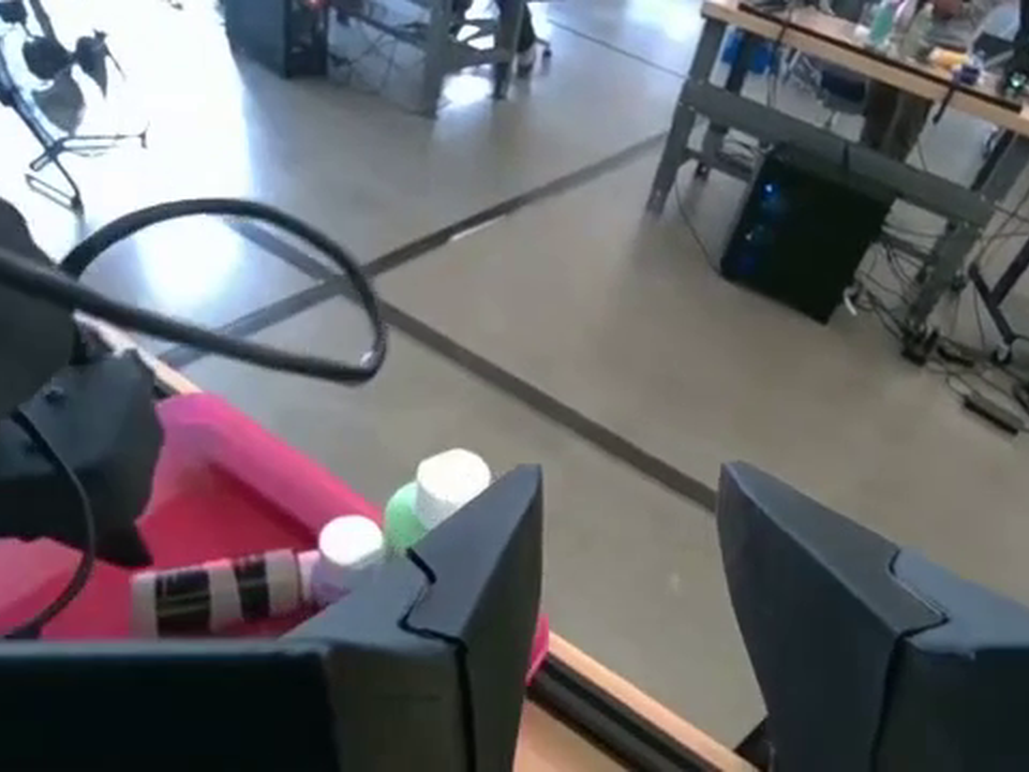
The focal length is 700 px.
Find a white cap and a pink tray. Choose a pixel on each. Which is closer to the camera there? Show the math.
White cap: pixel (451, 472), depth ≈ 26.7 cm
Pink tray: pixel (247, 500), depth ≈ 42.2 cm
Compare the depths: 26.7 < 42.2
Closer: white cap
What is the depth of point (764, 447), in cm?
197.5
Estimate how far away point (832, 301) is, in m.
2.549
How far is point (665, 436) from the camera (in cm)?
191.6
